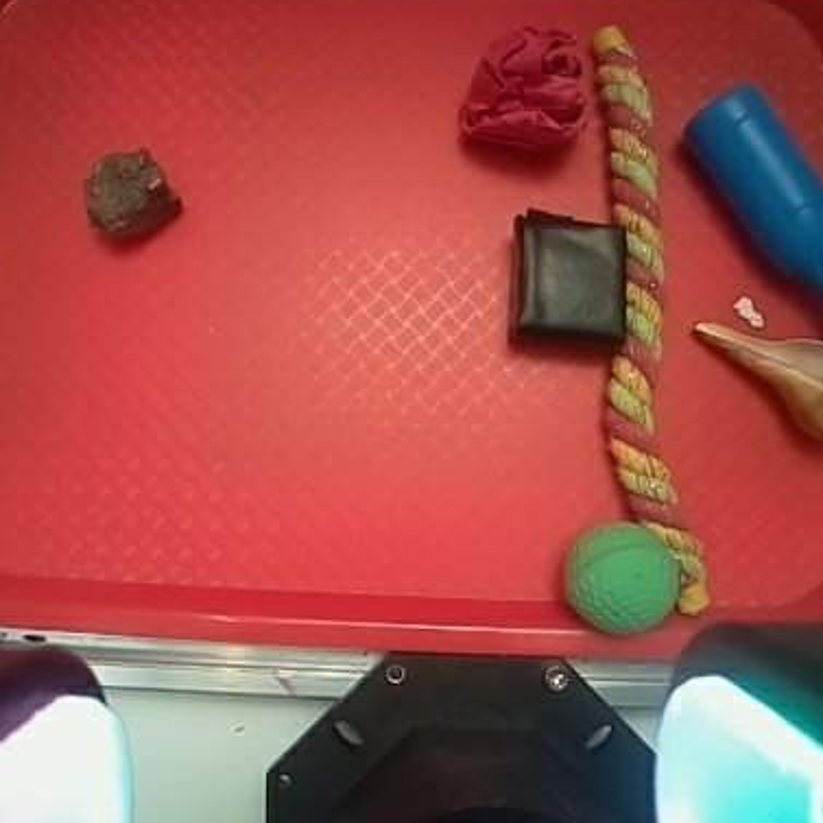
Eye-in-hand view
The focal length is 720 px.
How far off is the black block from whoever took this picture in cm? Use a full sentence. -> By my estimate, the black block is 27.6 cm from the camera.
Distance, the pale mint-green dimpled ball seen at (621, 575) to the black block seen at (570, 282) in cm? Use a full sentence. -> A string stretched from the pale mint-green dimpled ball to the black block would measure 11.2 cm.
Camera distance of the pale mint-green dimpled ball in cm? Use a full sentence. -> In this image, the depth of the pale mint-green dimpled ball is roughly 26.2 cm.
What width must the gripper clear to close on the black block in cm? Use a full sentence. -> Side to side, the width of the black block is about 4.2 cm.
